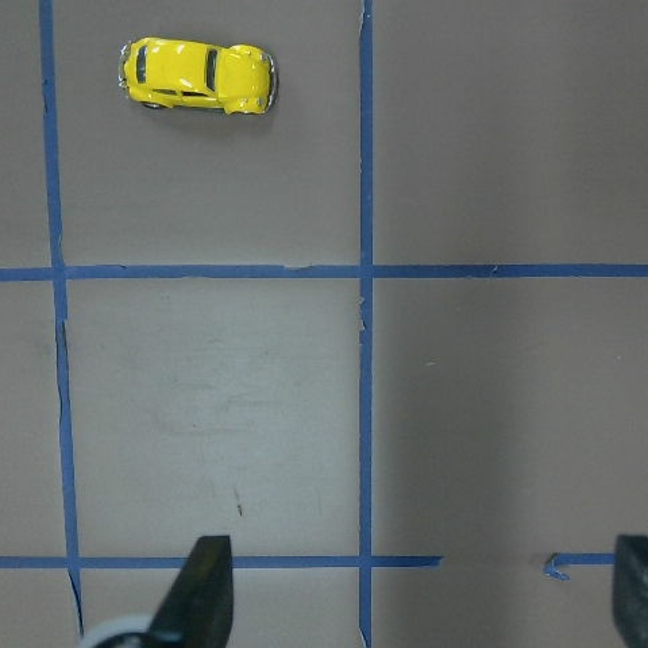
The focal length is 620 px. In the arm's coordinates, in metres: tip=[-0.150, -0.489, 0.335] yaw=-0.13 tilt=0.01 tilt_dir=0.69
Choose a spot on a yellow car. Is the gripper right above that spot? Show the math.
Yellow car: pixel (166, 73)
Where the gripper would land: (383, 355)
Gap right in the picture ≈ -0.154 m
Gap up in the picture ≈ 0.210 m
Picture right, in the arm's axes = (cos(yaw), sin(yaw)) = (cos(-0.13), sin(-0.13)) = (0.992, -0.130)
Picture up, in the arm's axes = (-sin(yaw), cos(yaw)) = (0.130, 0.992)
Move = gap right × picture right + gap up × picture up = -0.154 × (0.992, -0.130) + 0.210 × (0.130, 0.992) = (-0.125, 0.228) m
Target = tip + move = (-0.150, -0.489) + (-0.125, 0.228) = (-0.275, -0.261) m
Length of the move = √((-0.125)² + 0.228²) = 0.260 m
Lined up (within 0.02 m)? 0.260 ≥ 0.02, so no
